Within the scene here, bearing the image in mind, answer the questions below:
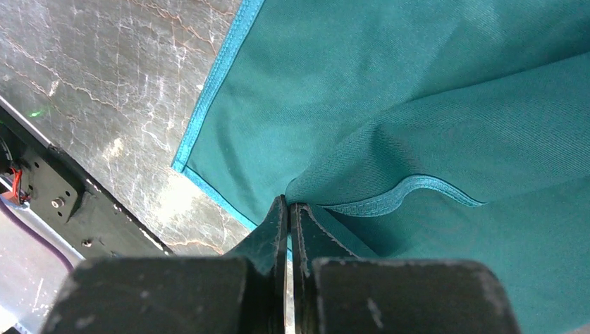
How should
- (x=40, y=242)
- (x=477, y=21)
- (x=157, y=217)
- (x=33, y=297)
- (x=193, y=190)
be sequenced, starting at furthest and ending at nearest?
(x=33, y=297)
(x=40, y=242)
(x=157, y=217)
(x=193, y=190)
(x=477, y=21)

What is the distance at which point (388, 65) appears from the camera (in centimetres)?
15.6

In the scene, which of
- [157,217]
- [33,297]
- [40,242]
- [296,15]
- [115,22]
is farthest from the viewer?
[33,297]

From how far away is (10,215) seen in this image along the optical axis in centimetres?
35.8

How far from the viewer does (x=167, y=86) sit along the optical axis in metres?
0.211

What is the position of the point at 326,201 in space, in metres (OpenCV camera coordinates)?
(0.014, 0.016, 0.143)

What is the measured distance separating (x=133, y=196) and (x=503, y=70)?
289 millimetres

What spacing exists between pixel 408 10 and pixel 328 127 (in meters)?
0.071

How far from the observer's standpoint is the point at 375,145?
0.446 feet

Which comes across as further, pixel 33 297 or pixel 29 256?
pixel 33 297

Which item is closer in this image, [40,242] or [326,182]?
[326,182]

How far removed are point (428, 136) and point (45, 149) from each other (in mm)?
339

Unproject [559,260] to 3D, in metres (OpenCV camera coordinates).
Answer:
(0.144, 0.051, 0.165)

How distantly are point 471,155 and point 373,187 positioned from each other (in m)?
0.047

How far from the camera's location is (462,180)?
0.149 metres

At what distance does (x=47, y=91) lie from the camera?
257mm

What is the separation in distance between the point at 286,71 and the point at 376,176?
0.263 feet

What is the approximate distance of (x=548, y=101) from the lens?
12.4cm

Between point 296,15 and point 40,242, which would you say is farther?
point 40,242

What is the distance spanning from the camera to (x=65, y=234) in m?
0.339

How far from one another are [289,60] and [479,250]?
157mm

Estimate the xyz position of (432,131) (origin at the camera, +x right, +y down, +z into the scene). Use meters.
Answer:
(0.062, -0.016, 0.137)

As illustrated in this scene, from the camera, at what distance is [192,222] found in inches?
10.31
